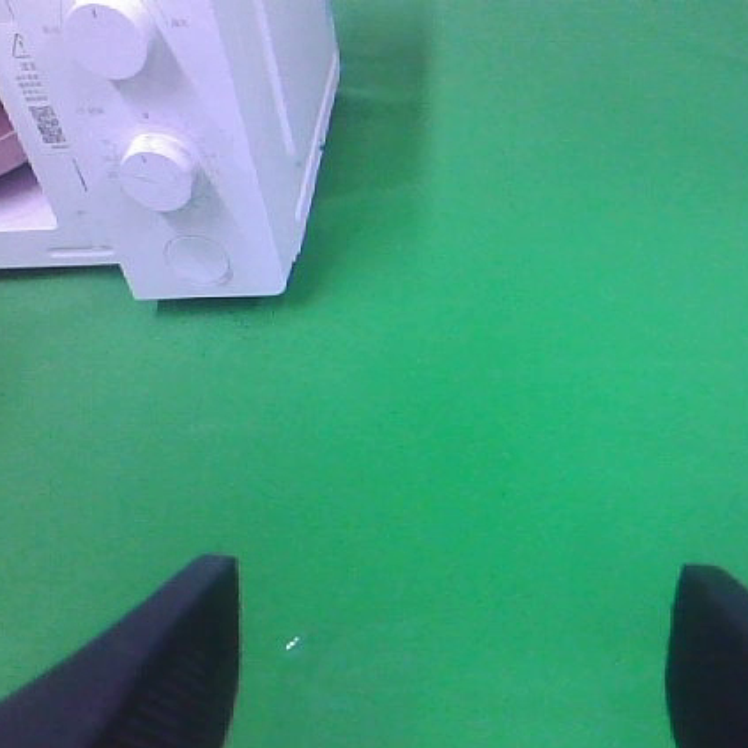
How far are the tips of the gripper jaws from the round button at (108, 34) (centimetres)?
My estimate: 36.5 centimetres.

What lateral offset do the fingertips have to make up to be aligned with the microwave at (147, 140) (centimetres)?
Around 14.8 centimetres left.

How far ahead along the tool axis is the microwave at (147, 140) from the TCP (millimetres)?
Around 359 millimetres forward.

